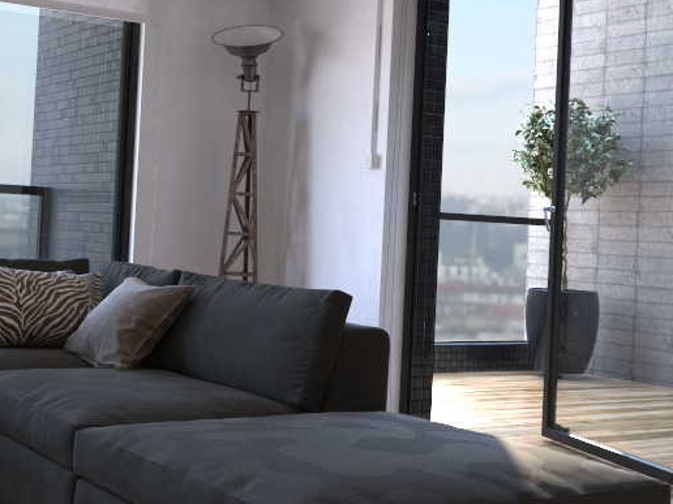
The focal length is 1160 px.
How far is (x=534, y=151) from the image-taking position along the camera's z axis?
28.5 feet

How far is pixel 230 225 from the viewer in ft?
18.5

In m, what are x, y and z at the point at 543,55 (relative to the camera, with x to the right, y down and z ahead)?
(1.53, -1.46, 8.64)

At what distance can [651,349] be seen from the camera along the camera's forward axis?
4.59 meters

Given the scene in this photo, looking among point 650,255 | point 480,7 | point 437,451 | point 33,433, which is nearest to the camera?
point 437,451

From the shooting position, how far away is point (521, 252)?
8290 millimetres

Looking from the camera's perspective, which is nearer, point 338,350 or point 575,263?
point 338,350

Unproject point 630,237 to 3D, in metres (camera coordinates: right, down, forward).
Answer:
(1.18, -0.06, 4.74)

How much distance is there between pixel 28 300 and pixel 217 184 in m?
1.60

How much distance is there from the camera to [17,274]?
13.8 ft

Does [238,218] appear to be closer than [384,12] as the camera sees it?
No

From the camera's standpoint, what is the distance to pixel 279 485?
2240 mm

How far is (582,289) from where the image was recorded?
508 cm

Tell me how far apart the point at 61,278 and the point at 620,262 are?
2243mm

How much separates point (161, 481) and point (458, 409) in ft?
12.6

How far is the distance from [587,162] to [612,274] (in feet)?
1.73

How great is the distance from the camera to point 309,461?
2.41 m

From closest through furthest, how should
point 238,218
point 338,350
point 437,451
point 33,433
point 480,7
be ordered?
point 437,451 < point 33,433 < point 338,350 < point 238,218 < point 480,7

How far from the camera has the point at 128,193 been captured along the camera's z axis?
17.6 ft

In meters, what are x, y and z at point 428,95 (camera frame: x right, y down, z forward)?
(0.40, -0.68, 5.04)

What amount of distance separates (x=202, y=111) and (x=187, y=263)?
738 mm

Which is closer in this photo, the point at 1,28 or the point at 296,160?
the point at 1,28

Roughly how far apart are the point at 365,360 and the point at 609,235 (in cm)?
188
